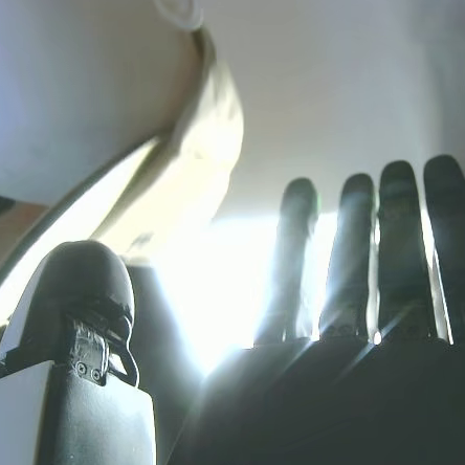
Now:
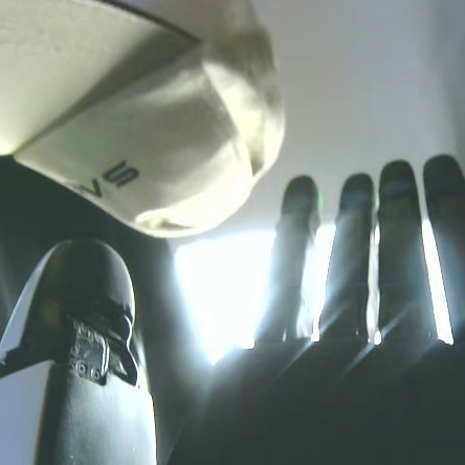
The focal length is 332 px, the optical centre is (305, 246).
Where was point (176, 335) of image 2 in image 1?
[158, 328]
